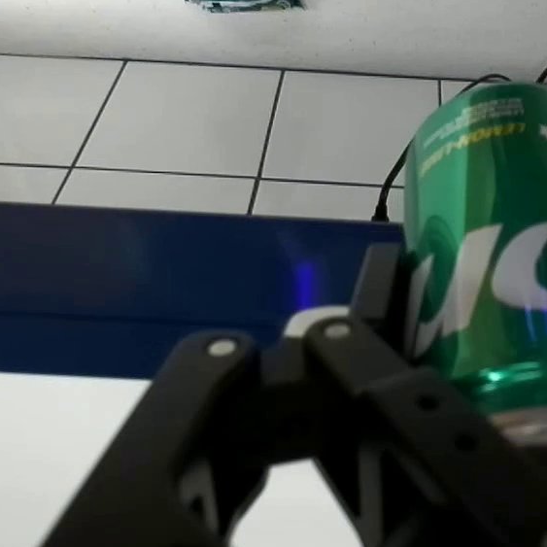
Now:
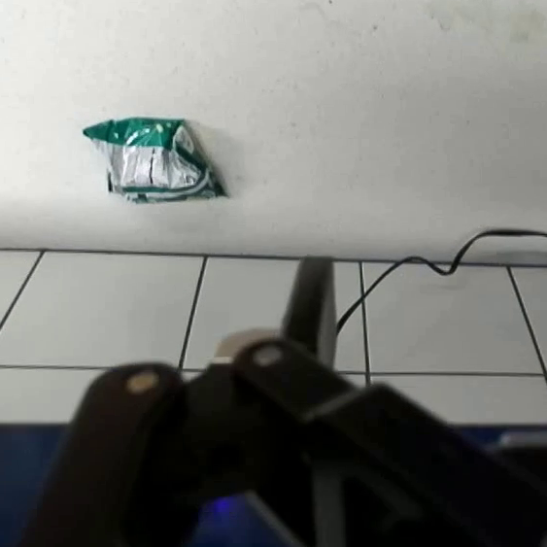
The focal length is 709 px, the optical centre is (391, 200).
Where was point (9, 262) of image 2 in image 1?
[94, 71]
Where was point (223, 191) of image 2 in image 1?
[299, 2]
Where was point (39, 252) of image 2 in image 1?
[122, 61]
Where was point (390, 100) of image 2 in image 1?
out of view
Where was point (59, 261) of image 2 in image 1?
[142, 71]
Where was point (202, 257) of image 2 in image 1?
[279, 71]
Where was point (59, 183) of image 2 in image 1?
out of view
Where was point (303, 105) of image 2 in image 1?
out of view
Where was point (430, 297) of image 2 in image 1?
hidden
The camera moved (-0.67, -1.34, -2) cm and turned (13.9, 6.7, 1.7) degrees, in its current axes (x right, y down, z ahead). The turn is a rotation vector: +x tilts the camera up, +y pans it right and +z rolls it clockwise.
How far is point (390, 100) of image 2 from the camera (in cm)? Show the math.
Match in image 1: out of view, so can't triangulate
Depth ≈ 83.3 cm
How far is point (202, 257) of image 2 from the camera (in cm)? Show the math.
Match in image 1: (279, 71)
Lens distortion: small
Corrected for the turn = (279, 71) rotated by (-13.9, -6.7, -1.7) degrees = (193, 248)
Shift in x = 193 - 202 = -9 px, too small to triangulate
Depth ≈ 92.1 cm
